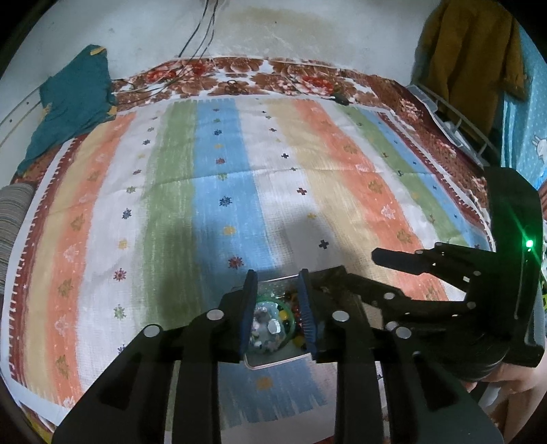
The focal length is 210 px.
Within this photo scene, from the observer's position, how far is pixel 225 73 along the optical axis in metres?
0.69

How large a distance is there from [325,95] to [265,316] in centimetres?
83.3

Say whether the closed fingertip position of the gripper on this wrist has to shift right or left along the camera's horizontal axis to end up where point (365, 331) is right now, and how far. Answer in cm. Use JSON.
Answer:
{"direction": "right", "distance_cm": 3.4}

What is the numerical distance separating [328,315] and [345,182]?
0.39 m

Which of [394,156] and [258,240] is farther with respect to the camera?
[394,156]

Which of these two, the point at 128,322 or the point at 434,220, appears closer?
the point at 128,322

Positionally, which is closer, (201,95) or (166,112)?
(166,112)

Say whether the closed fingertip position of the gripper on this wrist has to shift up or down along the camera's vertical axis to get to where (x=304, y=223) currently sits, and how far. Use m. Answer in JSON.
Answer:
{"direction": "up", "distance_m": 0.038}

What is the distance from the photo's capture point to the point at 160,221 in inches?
12.24

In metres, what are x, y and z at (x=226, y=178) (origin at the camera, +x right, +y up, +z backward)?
(-0.097, 0.090, -0.386)

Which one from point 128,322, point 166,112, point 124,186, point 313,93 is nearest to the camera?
point 128,322

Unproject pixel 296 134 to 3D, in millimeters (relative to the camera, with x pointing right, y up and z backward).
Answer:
(49, 238, -512)

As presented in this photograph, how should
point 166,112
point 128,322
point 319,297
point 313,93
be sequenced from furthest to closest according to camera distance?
1. point 313,93
2. point 166,112
3. point 128,322
4. point 319,297

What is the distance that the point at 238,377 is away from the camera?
0.20m

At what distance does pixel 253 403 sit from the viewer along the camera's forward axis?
0.18 meters

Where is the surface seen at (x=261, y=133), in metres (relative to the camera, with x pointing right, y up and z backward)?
(-0.040, 0.233, -0.493)

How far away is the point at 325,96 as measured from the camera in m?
0.72

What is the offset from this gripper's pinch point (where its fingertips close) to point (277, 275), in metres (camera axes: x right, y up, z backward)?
(0.000, -0.037, -0.165)

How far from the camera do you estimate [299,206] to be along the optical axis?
371mm

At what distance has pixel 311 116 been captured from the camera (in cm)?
59.5

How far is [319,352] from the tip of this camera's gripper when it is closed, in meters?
0.07

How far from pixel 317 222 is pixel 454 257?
242 mm

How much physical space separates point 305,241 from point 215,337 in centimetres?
27.6

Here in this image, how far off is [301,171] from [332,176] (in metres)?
0.07

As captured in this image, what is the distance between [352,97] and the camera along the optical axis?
762 millimetres

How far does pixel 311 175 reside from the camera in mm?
422

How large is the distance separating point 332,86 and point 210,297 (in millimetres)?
922
